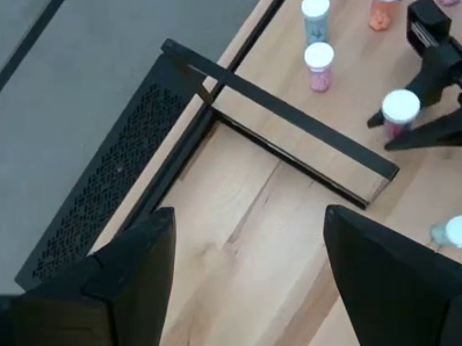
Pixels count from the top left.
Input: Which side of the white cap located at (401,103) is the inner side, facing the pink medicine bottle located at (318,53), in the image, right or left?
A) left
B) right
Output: A
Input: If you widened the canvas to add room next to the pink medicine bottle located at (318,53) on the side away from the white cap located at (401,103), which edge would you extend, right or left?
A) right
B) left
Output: B
